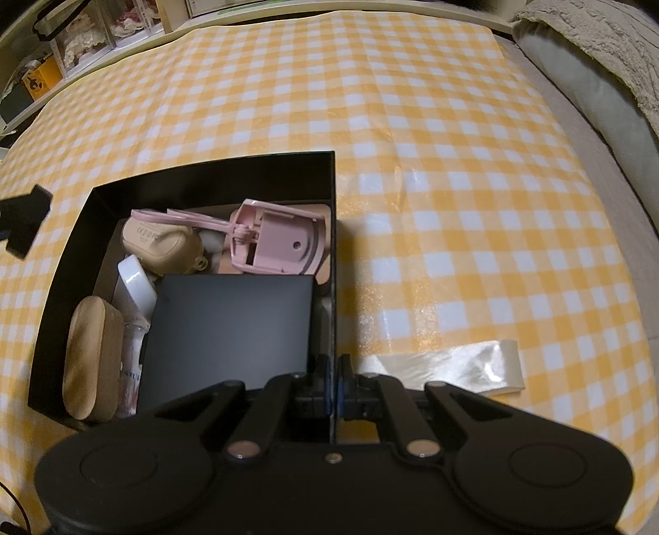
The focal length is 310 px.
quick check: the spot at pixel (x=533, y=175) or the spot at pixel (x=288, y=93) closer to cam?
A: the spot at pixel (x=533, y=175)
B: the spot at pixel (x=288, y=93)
A
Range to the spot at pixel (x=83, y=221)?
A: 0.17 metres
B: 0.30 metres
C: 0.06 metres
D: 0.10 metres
A
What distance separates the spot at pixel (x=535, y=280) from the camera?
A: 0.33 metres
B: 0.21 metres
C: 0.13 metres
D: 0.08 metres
B
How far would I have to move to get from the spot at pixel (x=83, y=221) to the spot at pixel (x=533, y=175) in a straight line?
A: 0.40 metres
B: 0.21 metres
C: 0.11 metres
A
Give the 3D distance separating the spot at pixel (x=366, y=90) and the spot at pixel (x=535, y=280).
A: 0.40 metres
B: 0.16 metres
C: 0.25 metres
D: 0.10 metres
C
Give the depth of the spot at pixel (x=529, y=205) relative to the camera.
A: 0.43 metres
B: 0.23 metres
B
